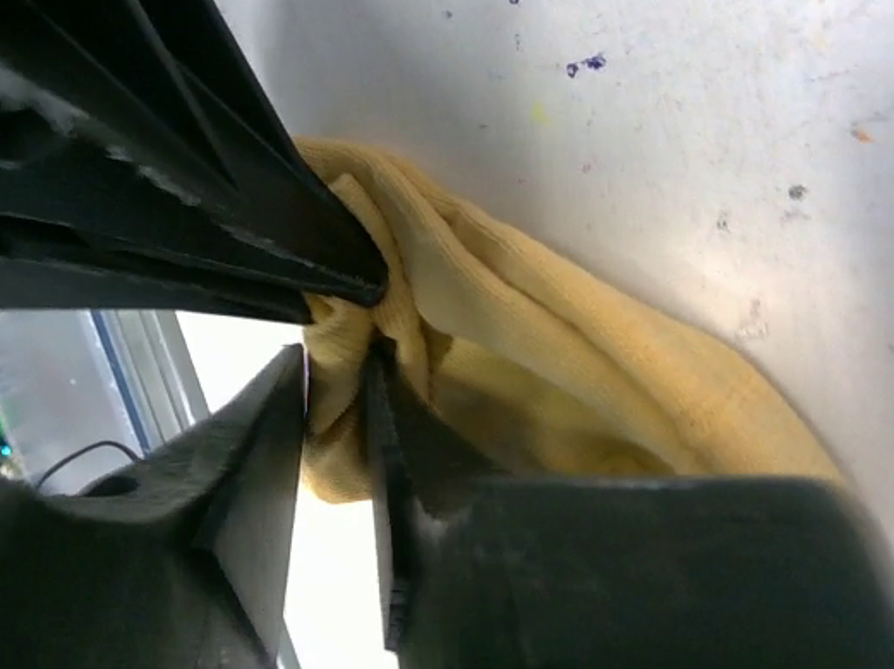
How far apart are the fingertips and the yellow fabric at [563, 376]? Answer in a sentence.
The gap from the gripper tips to the yellow fabric is around 0.057 m.

